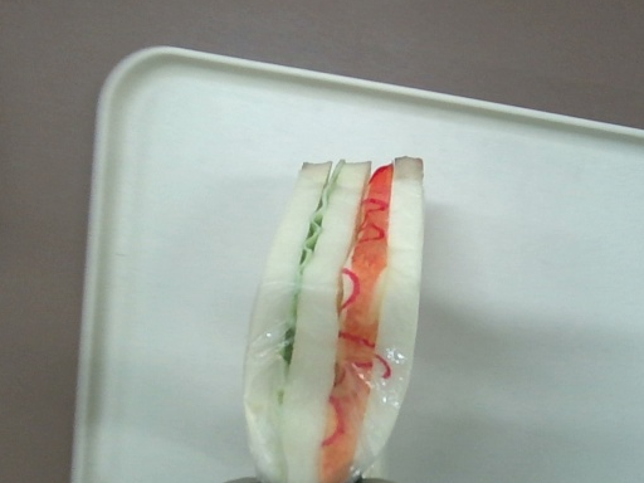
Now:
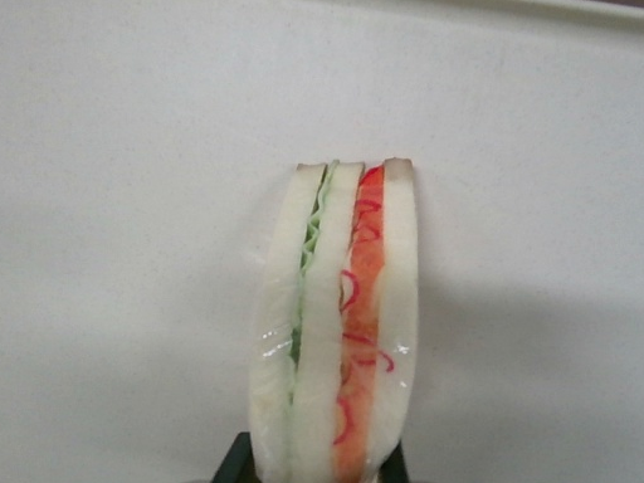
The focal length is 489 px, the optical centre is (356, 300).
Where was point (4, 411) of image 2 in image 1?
[148, 433]
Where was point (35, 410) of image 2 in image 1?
[174, 433]
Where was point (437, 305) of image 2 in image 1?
[517, 358]
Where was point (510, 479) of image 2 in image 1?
out of view
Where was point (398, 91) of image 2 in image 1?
[495, 189]
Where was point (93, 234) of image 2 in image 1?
[238, 291]
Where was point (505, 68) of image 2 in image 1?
[581, 175]
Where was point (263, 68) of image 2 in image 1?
hidden
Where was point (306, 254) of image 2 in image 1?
moved
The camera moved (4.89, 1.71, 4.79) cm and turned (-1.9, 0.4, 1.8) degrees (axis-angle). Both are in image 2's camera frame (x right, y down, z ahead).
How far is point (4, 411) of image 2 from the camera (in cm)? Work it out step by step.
Same point in image 1: (148, 433)
Lens distortion: small
Without the rotation = (148, 433) rotated by (1.9, -0.4, -1.8) degrees = (150, 423)
Shift in x = 150 - 4 = 146 px
Pixels from centre = 150 - 356 = -206 px
Depth = (focal length * move right - pixels from centre * move ahead) / shift = (489 * 4.89 - (-206) * 4.79) / 146 = (2391.21 - (-986.74)) / 146 = 3377.95 / 146 = 23.1 cm
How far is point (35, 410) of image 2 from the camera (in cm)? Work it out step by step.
Same point in image 1: (174, 433)
Lens distortion: small
Without the rotation = (174, 433) rotated by (1.9, -0.4, -1.8) degrees = (176, 422)
Shift in x = 176 - 35 = 141 px
Pixels from centre = 176 - 356 = -180 px
Depth = (focal length * move right - pixels from centre * move ahead) / shift = (489 * 4.89 - (-180) * 4.79) / 141 = (2391.21 - (-862.2)) / 141 = 3253.41 / 141 = 23.1 cm
